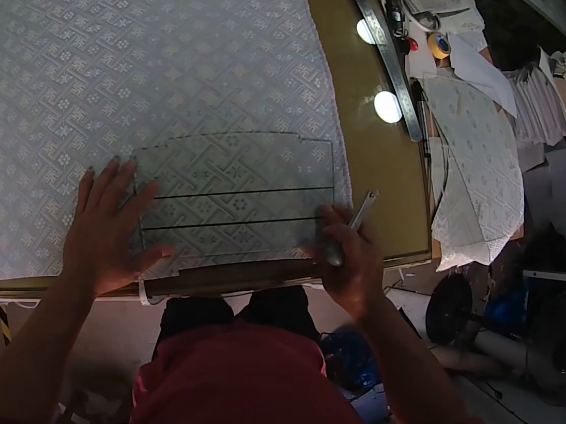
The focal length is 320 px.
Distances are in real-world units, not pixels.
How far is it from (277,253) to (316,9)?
44.7 cm

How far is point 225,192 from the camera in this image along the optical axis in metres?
0.400

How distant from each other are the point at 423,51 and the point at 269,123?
37.2cm

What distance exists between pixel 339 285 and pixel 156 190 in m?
0.263

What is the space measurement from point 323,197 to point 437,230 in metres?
0.234

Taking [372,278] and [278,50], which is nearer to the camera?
[372,278]

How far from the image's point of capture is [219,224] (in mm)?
397

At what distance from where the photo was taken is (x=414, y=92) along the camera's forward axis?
1.675 feet

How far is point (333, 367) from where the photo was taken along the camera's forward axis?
1261 mm

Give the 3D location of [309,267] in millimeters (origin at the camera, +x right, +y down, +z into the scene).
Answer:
(38, 75, 427)

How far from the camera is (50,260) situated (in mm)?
336

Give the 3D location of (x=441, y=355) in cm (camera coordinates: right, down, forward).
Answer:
(90.7, 74.1, 144.7)

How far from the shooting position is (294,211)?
0.423m

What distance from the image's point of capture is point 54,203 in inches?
13.46

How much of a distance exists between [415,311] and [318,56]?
1.473m

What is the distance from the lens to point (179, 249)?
38.3 cm

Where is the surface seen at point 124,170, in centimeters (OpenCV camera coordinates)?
(-19.8, -5.5, 36.4)

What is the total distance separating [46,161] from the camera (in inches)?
13.41

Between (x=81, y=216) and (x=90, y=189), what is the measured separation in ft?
0.126
